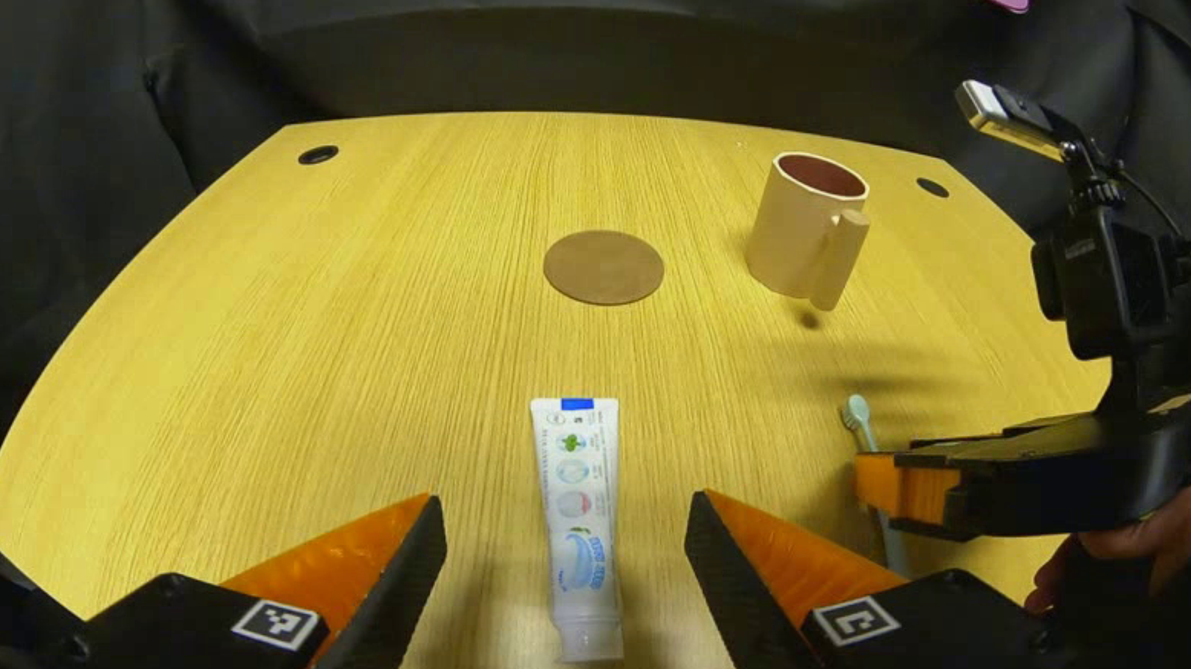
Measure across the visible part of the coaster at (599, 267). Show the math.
Actual size ≈ 8.9 cm
Opposite edges: (544, 267), (663, 267)
Size in pixels = 663 - 544 = 119 px
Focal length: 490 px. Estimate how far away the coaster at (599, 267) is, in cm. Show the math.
Depth = focal length * actual size / size in pixels = 490 * 8.9 / 119 = 36.6 cm
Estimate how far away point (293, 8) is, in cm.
44.5
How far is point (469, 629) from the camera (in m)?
0.175
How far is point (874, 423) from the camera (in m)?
0.259
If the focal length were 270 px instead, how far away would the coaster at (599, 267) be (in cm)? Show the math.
Depth = focal length * actual size / size in pixels = 270 * 8.9 / 119 = 20.2 cm
